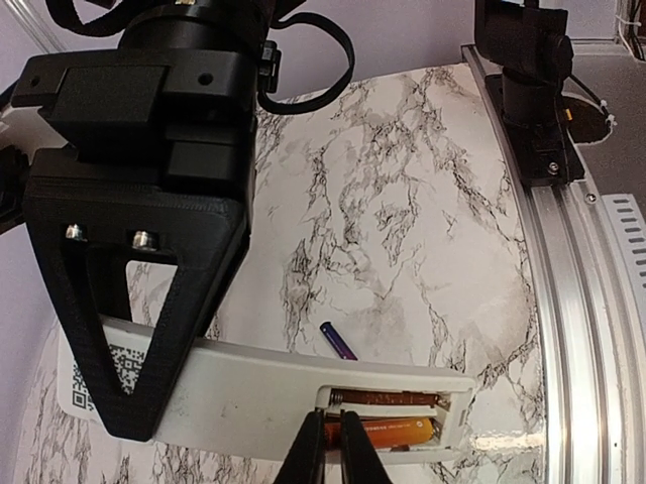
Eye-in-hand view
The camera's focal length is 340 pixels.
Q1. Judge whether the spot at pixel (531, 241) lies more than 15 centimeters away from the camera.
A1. yes

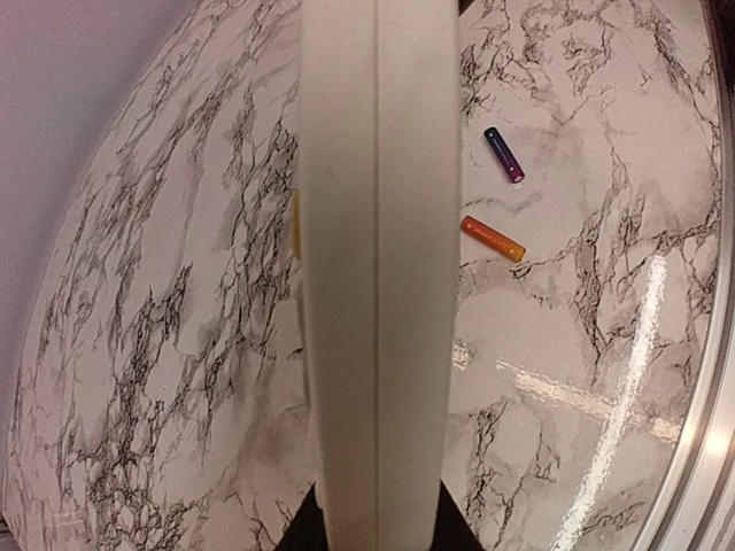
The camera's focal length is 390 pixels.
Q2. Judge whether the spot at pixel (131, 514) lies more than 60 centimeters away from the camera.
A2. no

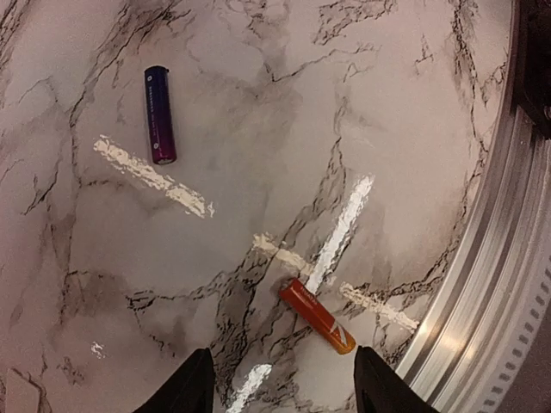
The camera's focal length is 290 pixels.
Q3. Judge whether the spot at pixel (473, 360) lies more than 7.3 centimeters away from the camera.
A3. yes

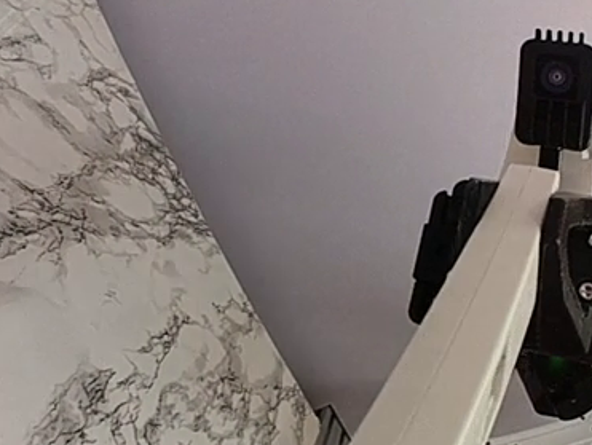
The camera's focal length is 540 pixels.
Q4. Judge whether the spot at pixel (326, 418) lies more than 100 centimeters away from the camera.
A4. no

